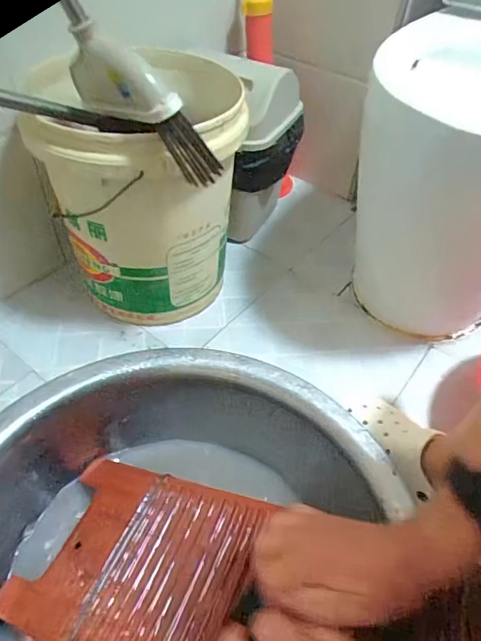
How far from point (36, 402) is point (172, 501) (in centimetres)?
20.2

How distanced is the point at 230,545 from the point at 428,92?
81.9 centimetres

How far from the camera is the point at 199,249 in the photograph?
74.1 cm

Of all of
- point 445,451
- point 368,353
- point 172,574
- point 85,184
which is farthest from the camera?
point 368,353

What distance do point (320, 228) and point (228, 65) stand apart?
1.315 ft

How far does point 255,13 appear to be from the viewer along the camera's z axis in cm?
99.5

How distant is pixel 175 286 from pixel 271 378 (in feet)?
0.885

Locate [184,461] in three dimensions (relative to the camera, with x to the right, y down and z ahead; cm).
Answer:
(-7.6, 19.1, 62.0)

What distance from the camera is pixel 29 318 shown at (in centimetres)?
81.1

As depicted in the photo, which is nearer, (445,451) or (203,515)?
(203,515)

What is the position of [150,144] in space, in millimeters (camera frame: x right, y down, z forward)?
(-108, -211, 548)

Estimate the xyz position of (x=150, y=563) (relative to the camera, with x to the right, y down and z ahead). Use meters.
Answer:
(-0.090, 0.244, 0.457)

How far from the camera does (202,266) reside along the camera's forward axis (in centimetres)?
77.0

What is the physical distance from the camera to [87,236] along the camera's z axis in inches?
27.10

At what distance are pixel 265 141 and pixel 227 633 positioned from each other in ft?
2.434

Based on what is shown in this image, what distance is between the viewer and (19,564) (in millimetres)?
516

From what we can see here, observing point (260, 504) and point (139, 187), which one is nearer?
point (260, 504)

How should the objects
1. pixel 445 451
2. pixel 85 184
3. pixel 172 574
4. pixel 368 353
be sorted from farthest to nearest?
pixel 368 353 > pixel 85 184 > pixel 445 451 > pixel 172 574

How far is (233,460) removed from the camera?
2.045 ft

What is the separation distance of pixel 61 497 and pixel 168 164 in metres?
0.449

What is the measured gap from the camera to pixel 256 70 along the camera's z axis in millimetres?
875

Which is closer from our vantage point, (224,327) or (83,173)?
(83,173)

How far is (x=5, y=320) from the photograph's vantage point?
79.2 centimetres
